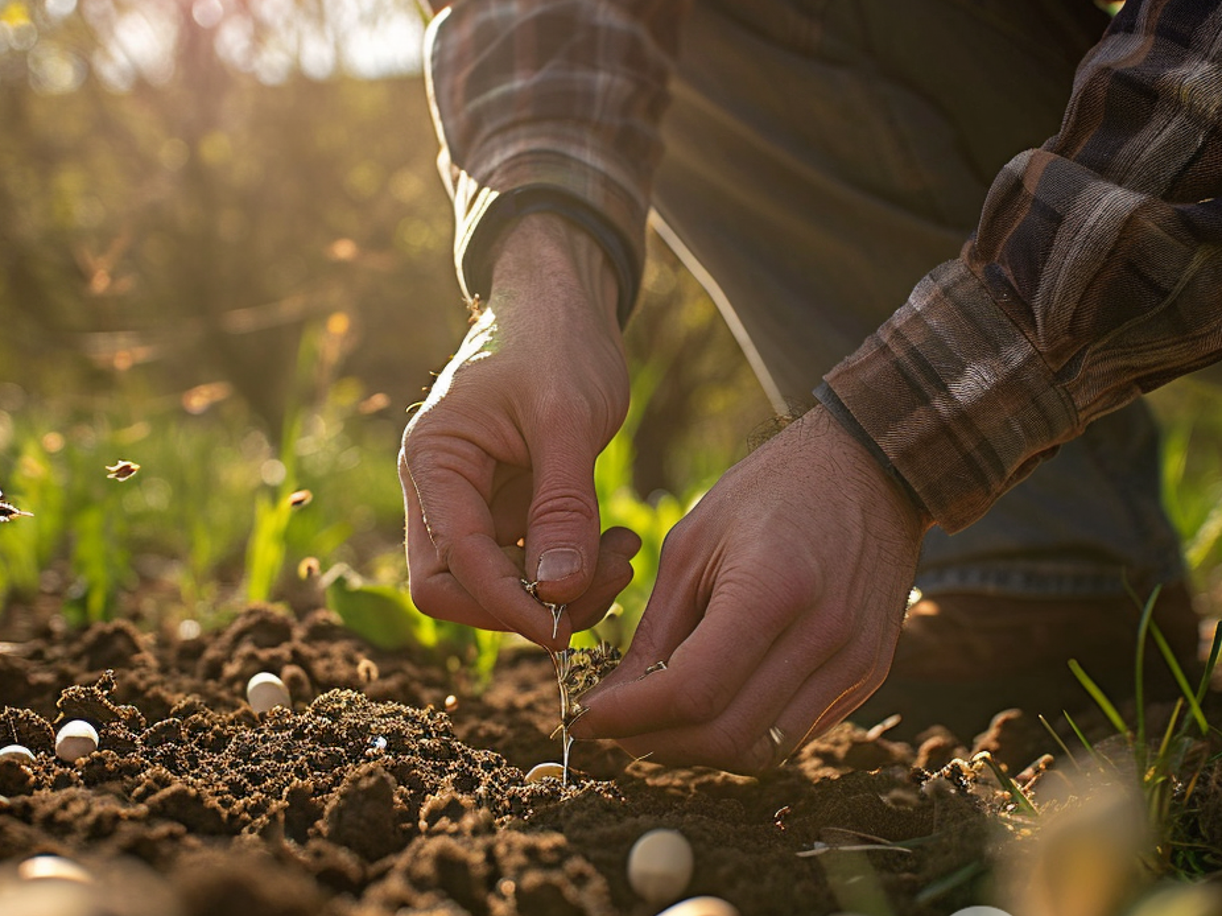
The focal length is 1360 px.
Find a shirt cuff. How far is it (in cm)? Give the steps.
Position in the image: (954, 396)
Edges: (911, 293), (996, 499)
Size in the image = √((996 − 911)² + (499 − 293)²) = 223 px
Physical size ≈ 11.3 cm
Distance = focal length × physical size / size in the image = 1360 × 11.3 / 223 = 68.9 cm
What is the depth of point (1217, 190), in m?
0.654
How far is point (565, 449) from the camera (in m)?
0.735
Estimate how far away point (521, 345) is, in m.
0.779
